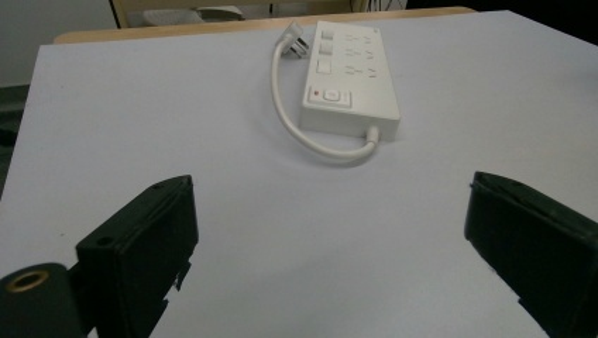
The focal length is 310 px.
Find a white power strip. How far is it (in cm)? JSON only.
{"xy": [350, 97], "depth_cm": 27.2}
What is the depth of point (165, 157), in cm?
23.5
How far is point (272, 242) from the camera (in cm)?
18.9
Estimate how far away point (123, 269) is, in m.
0.059
